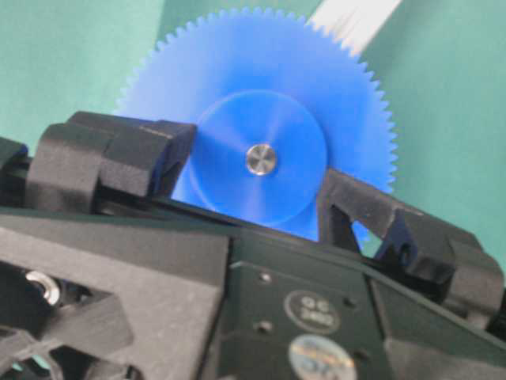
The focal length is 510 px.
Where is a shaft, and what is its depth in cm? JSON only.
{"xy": [261, 159], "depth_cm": 18.3}
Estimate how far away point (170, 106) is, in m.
0.18
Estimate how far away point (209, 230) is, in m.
0.11
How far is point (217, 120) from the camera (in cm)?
18.0
